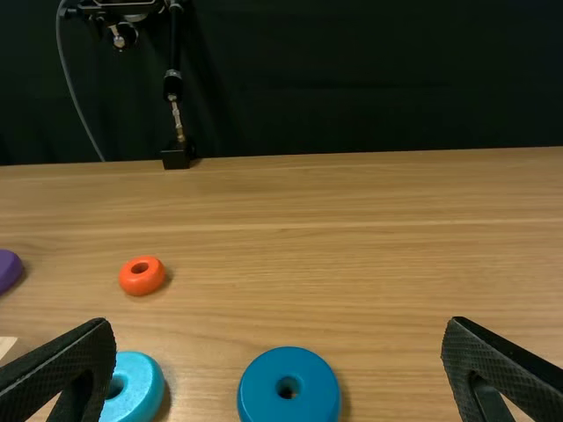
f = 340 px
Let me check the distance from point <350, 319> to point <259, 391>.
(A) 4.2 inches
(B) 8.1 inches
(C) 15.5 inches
A

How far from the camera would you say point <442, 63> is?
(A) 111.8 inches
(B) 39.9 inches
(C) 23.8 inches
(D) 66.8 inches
C

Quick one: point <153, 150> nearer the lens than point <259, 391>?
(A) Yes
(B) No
B

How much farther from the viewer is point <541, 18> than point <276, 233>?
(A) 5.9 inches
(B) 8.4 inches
A

